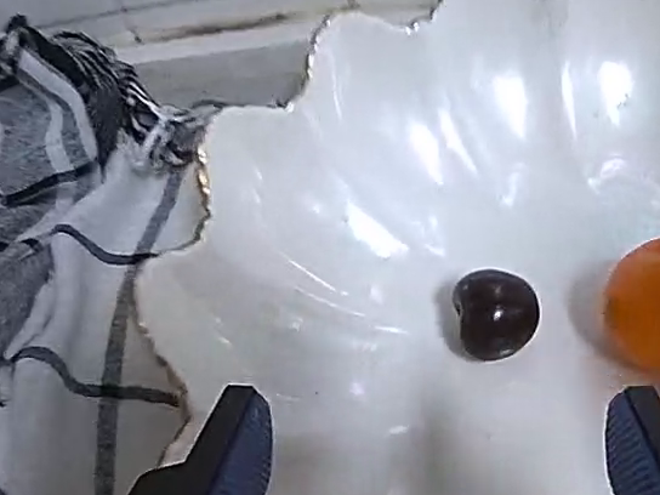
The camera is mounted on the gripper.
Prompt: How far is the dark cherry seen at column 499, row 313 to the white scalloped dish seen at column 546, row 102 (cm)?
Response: 10.0 centimeters

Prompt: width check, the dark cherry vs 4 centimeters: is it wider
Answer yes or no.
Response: no

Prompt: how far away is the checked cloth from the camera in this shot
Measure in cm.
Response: 25.8 centimeters

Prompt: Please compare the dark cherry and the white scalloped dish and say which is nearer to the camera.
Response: the dark cherry

